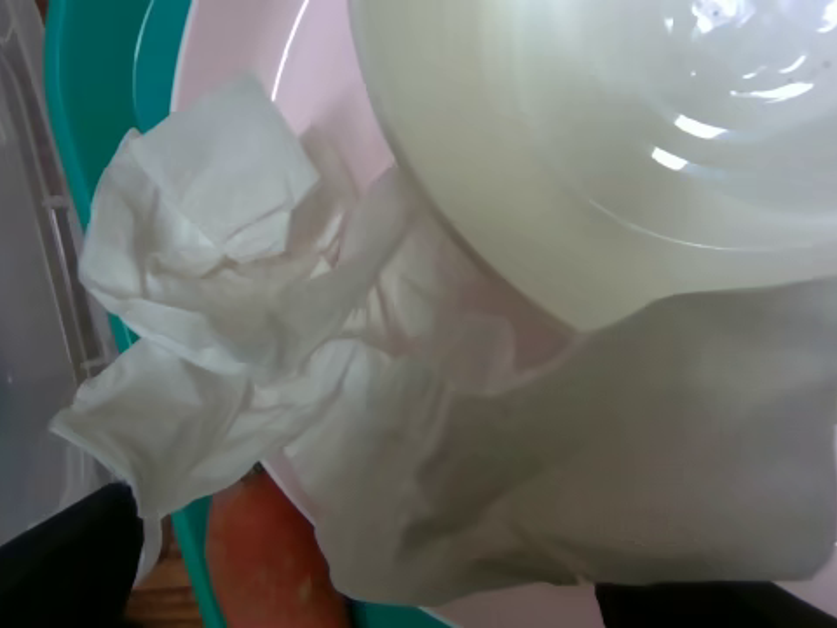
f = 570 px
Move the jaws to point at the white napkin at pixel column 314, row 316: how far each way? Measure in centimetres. left: 0.8cm, up: 3.1cm
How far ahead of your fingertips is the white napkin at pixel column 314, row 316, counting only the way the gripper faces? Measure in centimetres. 1.3cm
